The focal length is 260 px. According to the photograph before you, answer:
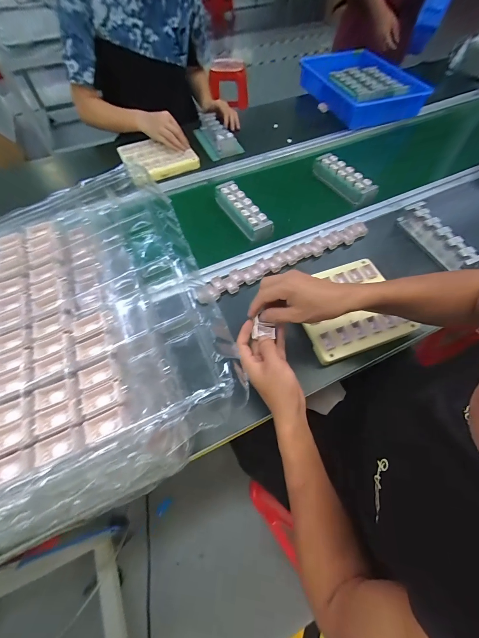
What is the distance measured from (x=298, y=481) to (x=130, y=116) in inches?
37.79

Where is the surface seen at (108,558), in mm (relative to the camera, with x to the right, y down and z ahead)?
(-396, 725, 798)

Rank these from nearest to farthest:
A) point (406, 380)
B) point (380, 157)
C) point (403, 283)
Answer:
1. point (403, 283)
2. point (406, 380)
3. point (380, 157)

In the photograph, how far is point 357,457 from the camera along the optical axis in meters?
0.485

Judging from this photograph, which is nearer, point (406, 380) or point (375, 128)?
point (406, 380)

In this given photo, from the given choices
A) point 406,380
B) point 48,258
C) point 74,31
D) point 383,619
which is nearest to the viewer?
point 383,619

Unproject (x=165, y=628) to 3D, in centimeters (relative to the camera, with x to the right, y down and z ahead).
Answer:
(-21.5, 89.8, 76.5)

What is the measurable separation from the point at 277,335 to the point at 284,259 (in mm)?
232

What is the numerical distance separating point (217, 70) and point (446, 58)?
4.955 ft

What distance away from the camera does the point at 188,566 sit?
0.882 metres

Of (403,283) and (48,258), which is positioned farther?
(403,283)

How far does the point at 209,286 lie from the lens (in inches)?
21.75

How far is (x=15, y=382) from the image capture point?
263 millimetres

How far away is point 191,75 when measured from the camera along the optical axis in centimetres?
101.2

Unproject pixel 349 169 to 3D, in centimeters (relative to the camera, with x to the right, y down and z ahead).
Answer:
(29.8, -40.5, 71.5)

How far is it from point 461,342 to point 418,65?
135.9 cm

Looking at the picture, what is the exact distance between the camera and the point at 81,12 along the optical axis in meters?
0.694

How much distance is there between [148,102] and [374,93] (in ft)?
2.459

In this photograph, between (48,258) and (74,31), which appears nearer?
(48,258)

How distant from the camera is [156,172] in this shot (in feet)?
2.467

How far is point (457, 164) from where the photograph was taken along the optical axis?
1.161 m

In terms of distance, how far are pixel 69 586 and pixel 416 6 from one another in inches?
97.65

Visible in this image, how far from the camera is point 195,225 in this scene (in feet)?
2.575
